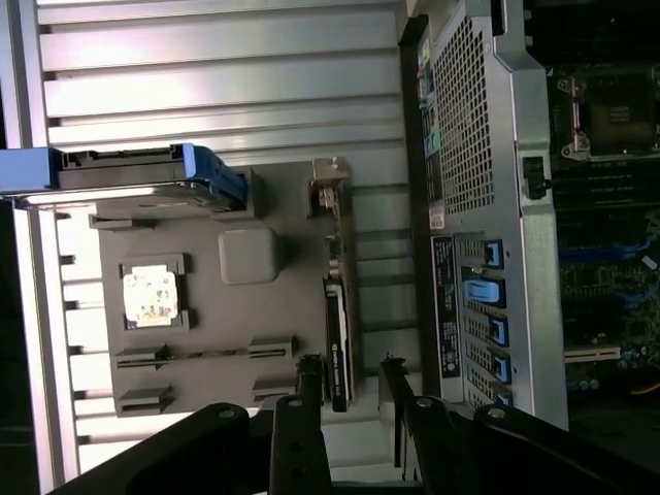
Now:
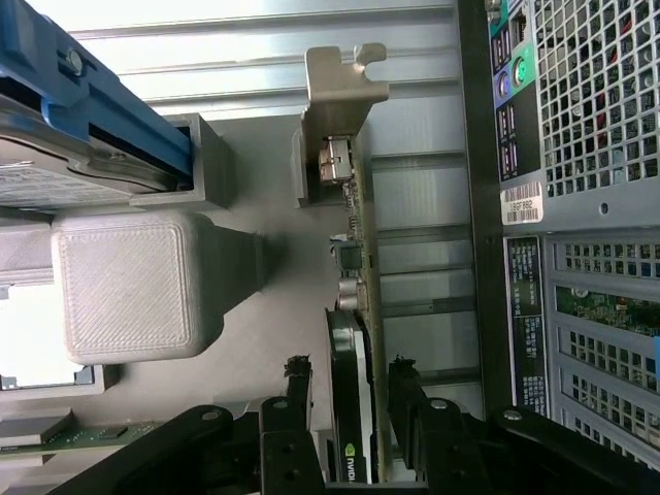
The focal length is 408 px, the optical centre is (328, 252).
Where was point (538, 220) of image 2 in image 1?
[442, 227]
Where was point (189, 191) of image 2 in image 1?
[244, 210]
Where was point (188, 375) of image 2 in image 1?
[237, 322]
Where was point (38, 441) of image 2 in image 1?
[152, 357]
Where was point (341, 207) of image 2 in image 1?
[332, 219]
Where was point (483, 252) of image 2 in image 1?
[419, 245]
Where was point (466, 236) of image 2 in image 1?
[409, 236]
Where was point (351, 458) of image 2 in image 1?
[335, 351]
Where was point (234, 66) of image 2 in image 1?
[265, 129]
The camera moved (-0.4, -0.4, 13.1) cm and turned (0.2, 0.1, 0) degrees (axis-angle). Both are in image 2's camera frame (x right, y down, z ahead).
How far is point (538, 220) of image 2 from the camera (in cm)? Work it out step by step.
Match in image 1: (442, 227)
Lens distortion: small
Corrected for the turn = (442, 227) rotated by (-0.2, -0.1, 0) degrees = (441, 228)
Shift in x = 441 − 538 = -97 px
Pixels from centre = 441 − 328 = 113 px
Depth = (focal length × move right − pixels from centre × move ahead) / shift = (408 × (-0.4) − 113 × 13.1) / (-97) = (-163.2 − 1480.3) / (-97) = -1643.5 / (-97) = 16.9 cm
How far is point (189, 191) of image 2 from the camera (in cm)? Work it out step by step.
Match in image 1: (244, 210)
Lens distortion: small
Corrected for the turn = (244, 210) rotated by (-0.2, -0.1, 0) degrees = (243, 211)
Shift in x = 243 − 189 = 54 px
Pixels from centre = 243 − 328 = -85 px
Depth = (focal length × move right − pixels from centre × move ahead) / shift = (408 × (-0.4) − (-85) × 13.1) / 54 = (-163.2 − (-1113.5)) / 54 = 950.3 / 54 = 17.6 cm
